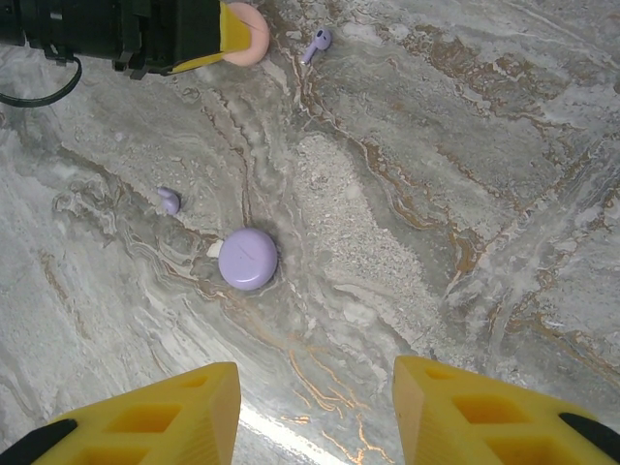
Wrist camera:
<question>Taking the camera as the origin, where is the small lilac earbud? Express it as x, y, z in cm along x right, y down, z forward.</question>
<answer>(-12.7, -2.9, 34.1)</answer>
